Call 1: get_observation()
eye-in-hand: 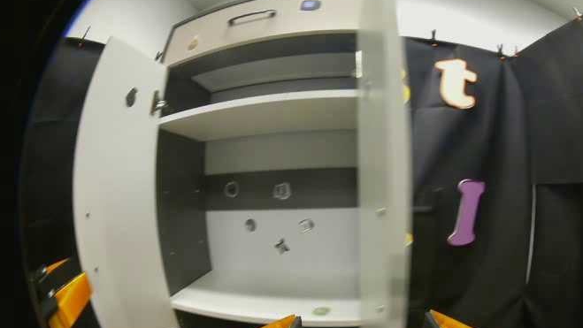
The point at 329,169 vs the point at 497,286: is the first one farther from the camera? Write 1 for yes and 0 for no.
0
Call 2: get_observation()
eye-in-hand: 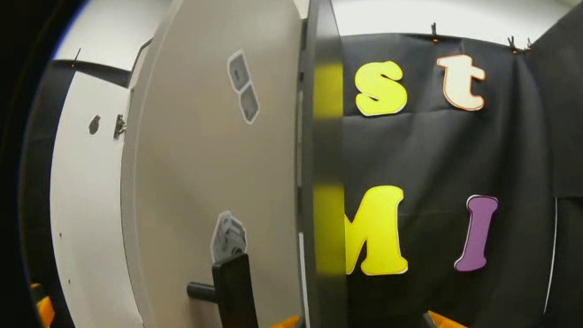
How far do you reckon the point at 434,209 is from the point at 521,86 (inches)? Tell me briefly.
~32.4 inches
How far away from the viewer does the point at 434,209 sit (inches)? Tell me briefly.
31.7 inches from the camera.
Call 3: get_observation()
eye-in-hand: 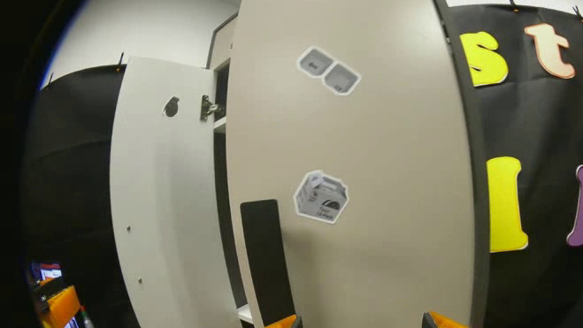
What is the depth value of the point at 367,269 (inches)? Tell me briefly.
Around 10.8 inches.
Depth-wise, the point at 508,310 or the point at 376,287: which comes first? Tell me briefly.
Should be the point at 376,287.
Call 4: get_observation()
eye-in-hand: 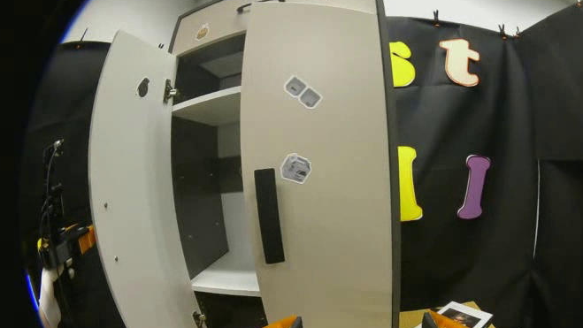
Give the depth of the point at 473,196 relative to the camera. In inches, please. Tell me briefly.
37.0 inches.
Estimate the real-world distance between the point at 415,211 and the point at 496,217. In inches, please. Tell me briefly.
The distance is about 16.0 inches.
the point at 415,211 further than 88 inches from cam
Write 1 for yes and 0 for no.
0
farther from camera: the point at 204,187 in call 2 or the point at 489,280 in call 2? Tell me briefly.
The point at 489,280 in call 2, it's more distant.
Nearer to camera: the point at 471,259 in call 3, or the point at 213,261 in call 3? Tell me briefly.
The point at 471,259 in call 3 sits closer.
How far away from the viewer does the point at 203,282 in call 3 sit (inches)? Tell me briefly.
It's about 19.3 inches away.
